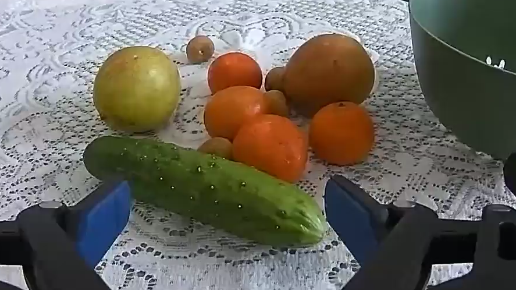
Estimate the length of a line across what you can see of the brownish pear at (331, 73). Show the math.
True size ≈ 6.9 cm
Edges: (292, 107), (363, 46)
Apparent size = √((363 − 292)² + (107 − 46)²) = 94 px
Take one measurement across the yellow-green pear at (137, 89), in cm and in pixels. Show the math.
True size ≈ 6.5 cm
Edges: (92, 89), (181, 89)
Apparent size = 181 − 92 = 89 px
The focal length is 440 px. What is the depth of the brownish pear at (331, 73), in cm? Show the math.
Depth = focal length × true size / apparent size = 440 × 6.9 / 94 = 32.3 cm
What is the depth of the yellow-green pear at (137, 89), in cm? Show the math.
Depth = focal length × true size / apparent size = 440 × 6.5 / 89 = 32.1 cm
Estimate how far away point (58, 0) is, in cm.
65.7
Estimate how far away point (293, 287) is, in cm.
20.4
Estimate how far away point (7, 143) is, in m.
0.326
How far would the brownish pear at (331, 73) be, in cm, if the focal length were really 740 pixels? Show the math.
Depth = focal length × true size / apparent size = 740 × 6.9 / 94 = 54.3 cm
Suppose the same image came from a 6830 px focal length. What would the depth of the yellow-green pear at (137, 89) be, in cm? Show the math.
Depth = focal length × true size / apparent size = 6830 × 6.5 / 89 = 498.8 cm
